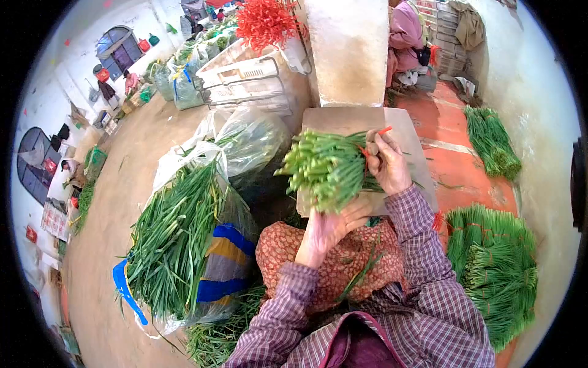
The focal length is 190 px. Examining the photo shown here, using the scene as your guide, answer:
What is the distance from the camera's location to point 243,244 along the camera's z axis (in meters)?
0.61

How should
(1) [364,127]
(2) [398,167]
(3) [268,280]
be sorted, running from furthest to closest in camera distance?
(1) [364,127]
(3) [268,280]
(2) [398,167]

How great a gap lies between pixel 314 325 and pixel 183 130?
189.6cm

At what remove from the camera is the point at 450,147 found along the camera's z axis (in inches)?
38.24

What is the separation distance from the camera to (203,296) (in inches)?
13.56

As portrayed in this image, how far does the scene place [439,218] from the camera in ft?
2.43

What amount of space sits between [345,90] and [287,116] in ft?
1.01

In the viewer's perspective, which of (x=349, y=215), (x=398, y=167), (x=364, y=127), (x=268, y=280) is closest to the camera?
(x=398, y=167)

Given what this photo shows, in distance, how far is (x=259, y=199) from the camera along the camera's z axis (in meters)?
0.85

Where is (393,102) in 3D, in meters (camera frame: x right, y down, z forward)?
(0.709, -0.618, 1.194)

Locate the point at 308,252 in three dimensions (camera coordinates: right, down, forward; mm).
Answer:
(19, 137, 364)

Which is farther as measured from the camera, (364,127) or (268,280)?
(364,127)

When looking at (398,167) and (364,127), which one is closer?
(398,167)

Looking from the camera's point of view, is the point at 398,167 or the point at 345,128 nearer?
the point at 398,167

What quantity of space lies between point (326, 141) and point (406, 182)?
0.15 metres

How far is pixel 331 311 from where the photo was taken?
0.39m

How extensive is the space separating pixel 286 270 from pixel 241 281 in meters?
0.33

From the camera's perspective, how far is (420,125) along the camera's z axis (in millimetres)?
1072

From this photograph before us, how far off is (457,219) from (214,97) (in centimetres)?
140.5

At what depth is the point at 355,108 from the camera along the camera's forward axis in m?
0.67

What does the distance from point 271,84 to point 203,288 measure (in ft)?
2.56

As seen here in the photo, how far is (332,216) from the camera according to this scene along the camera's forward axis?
1.302 feet

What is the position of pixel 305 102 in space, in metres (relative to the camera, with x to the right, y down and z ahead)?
(0.038, -0.489, 1.050)
